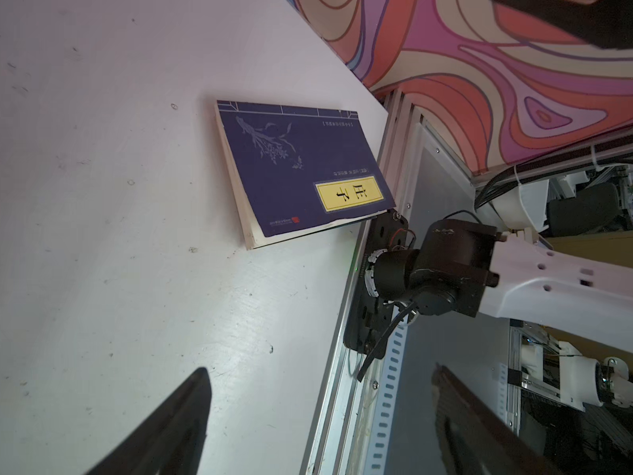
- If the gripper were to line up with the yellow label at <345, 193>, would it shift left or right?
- I'm going with right.
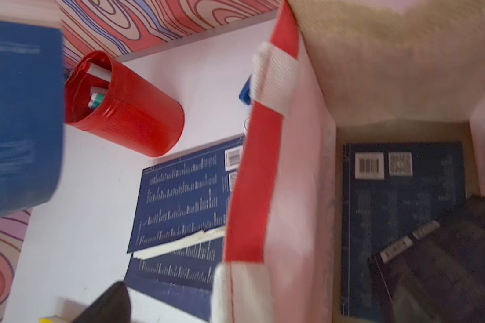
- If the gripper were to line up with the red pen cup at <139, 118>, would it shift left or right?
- I'm going with left.
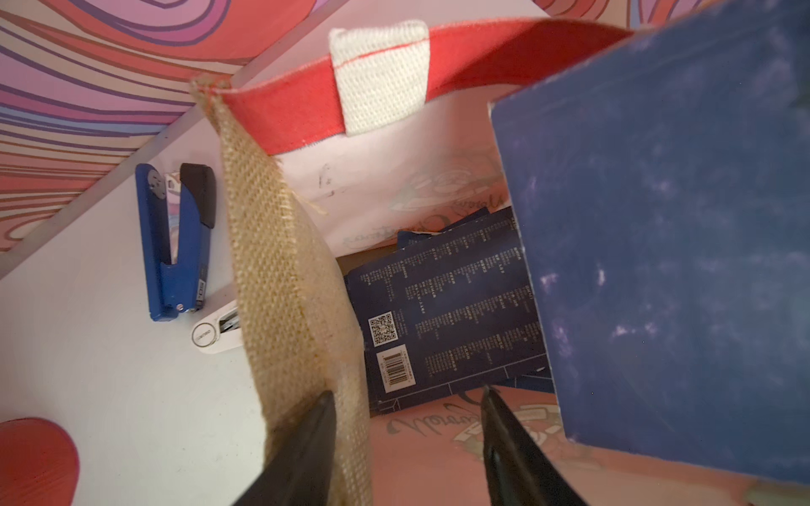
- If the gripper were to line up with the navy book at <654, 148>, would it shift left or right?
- I'm going with right.
